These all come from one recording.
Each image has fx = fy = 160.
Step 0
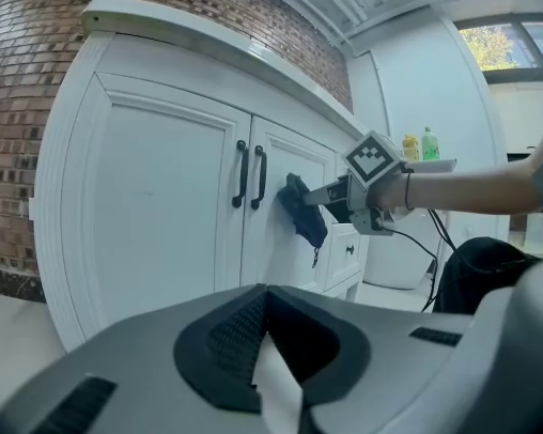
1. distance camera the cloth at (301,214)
About 0.335 m
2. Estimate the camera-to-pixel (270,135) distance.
About 0.322 m
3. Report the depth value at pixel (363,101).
About 1.467 m
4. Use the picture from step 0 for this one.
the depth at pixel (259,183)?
About 0.312 m
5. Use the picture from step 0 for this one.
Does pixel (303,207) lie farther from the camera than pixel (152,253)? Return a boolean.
True
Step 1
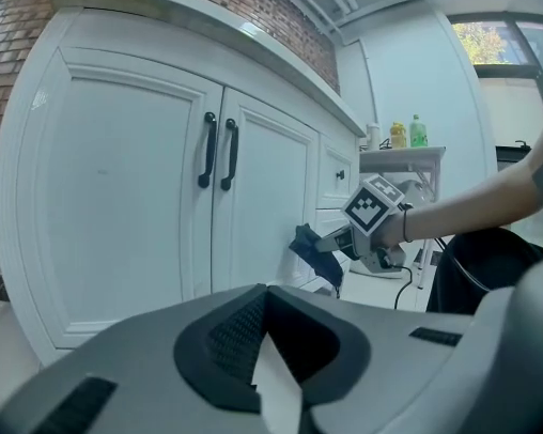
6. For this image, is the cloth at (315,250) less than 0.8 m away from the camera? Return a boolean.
True
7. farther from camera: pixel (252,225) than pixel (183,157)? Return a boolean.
True
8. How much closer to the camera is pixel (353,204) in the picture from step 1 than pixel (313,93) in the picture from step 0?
0.089 m
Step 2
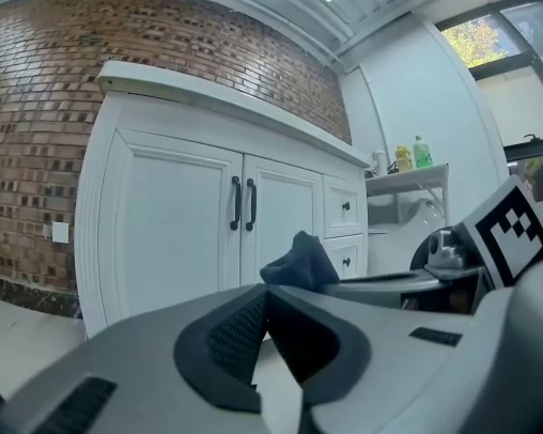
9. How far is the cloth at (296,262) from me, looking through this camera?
About 0.146 m
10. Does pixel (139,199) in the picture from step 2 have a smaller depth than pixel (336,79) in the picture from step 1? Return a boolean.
True
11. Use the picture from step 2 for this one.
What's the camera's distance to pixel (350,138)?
About 1.706 m
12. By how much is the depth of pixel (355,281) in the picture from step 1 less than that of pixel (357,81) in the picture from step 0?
0.561 m
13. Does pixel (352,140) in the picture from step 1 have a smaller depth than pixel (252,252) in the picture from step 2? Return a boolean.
False
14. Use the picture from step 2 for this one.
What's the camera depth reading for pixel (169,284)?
About 0.293 m
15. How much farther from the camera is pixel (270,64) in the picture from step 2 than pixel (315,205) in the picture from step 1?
0.603 m
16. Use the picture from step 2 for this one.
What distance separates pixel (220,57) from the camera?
About 0.809 m
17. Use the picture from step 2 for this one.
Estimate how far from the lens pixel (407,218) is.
About 1.214 m
